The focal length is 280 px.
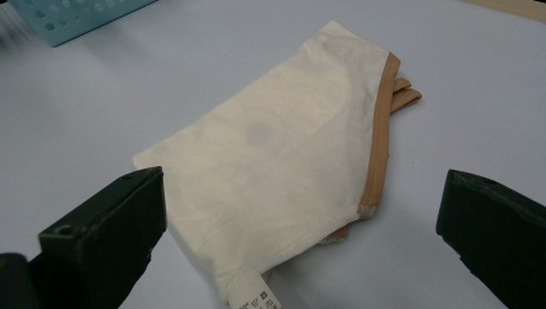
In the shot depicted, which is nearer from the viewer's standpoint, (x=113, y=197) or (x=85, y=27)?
(x=113, y=197)

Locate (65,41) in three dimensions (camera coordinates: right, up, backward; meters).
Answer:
(-0.259, 0.141, -0.347)

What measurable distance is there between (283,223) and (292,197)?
20mm

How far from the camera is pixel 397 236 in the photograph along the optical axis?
171 mm

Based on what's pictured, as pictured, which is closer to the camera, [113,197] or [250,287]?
[113,197]

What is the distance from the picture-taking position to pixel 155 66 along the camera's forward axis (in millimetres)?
301

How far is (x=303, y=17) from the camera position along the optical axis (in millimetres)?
335

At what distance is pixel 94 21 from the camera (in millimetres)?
356

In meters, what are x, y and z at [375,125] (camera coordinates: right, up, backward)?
(0.077, 0.021, -0.209)

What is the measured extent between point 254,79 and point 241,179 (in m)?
0.118

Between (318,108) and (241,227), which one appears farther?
(318,108)

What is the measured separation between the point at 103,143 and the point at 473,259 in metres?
0.262

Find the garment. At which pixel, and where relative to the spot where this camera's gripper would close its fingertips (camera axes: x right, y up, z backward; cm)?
(277, 153), offset (-0.5, 0.7, -9.5)

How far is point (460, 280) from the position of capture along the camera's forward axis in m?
0.153

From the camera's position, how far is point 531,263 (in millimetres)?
61

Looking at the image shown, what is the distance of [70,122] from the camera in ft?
0.852

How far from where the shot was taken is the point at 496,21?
29.5cm

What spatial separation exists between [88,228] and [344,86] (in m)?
0.221

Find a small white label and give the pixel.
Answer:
(253, 298)
